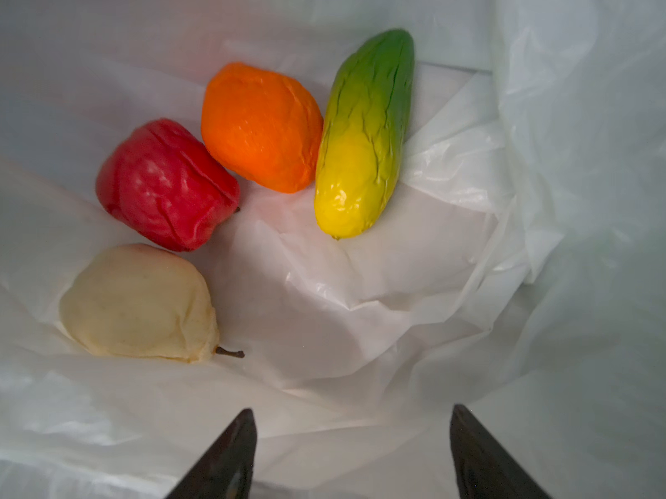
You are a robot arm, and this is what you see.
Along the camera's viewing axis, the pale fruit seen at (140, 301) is 15.9 cm out.
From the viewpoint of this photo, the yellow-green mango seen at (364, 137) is 15.2 cm away.
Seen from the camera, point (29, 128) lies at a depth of 31.2 cm.
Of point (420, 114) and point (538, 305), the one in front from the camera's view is point (538, 305).
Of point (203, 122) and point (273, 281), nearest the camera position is point (203, 122).
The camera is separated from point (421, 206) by 18.3 cm.
